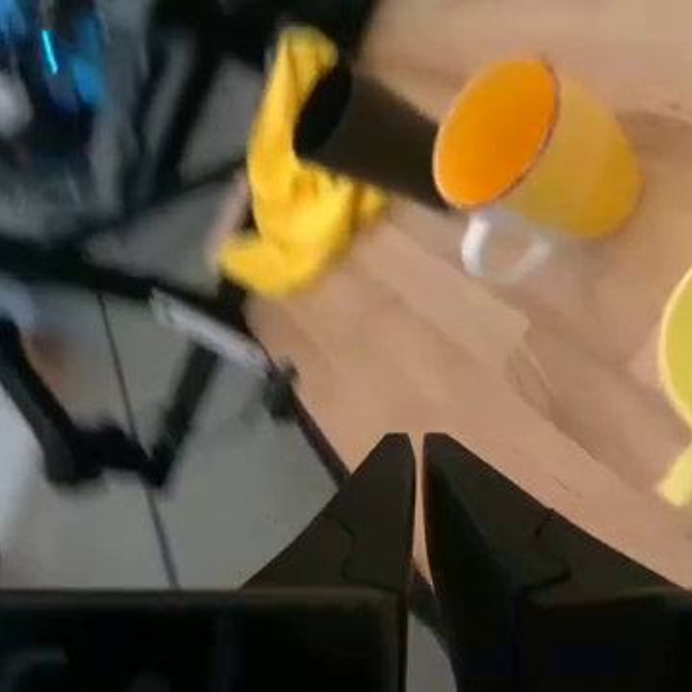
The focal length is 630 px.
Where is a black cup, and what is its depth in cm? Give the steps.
Pixel: (362, 133)
Opposite edges: (366, 181), (397, 96)
Size in pixels = sqrt((397 - 366)^2 + (181 - 96)^2) = 90 px
True size: about 6.2 cm
Depth = focal length * true size / size in pixels = 630 * 6.2 / 90 = 43.4 cm
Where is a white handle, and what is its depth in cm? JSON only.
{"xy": [487, 222], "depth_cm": 33.9}
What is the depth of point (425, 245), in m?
0.52
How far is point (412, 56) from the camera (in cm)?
59.4
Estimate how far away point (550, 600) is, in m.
0.06
